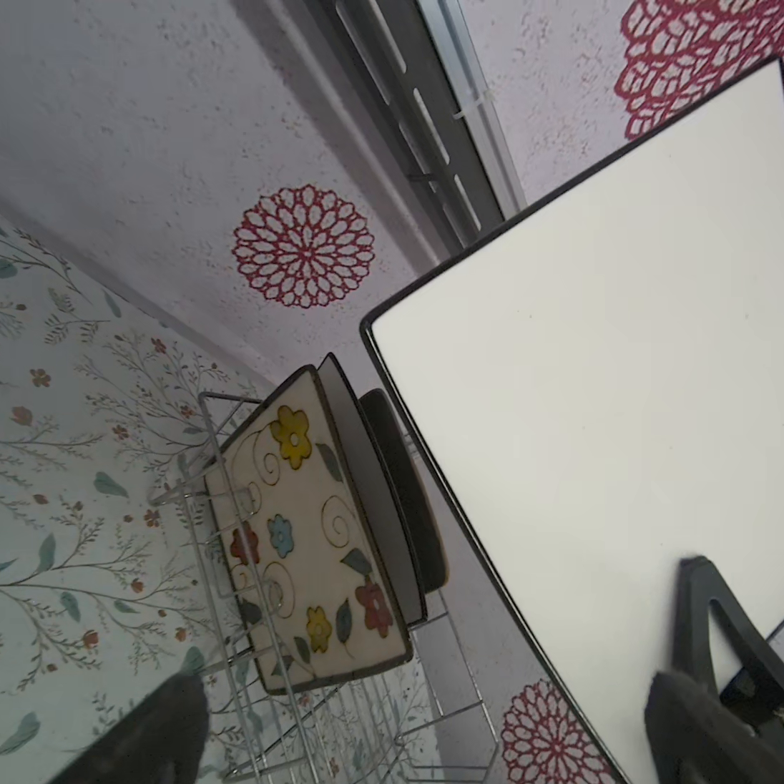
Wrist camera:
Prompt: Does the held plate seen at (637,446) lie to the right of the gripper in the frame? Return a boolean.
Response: True

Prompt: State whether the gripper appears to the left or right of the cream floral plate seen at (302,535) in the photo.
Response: right

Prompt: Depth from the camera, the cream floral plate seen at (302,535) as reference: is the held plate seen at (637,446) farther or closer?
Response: closer

